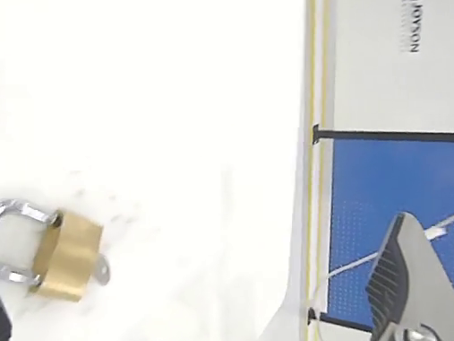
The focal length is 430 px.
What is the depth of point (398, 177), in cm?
283.6
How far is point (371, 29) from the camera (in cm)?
271.0
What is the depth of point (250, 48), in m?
0.427
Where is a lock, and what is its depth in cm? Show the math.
Location: (68, 257)
Edge pixels: (33, 292), (53, 211)
Size in the image = √((53 − 33)² + (292 − 211)²) = 83 px
Actual size ≈ 4.3 cm
Distance from the camera = focal length × actual size / size in the image = 430 × 4.3 / 83 = 22.3 cm
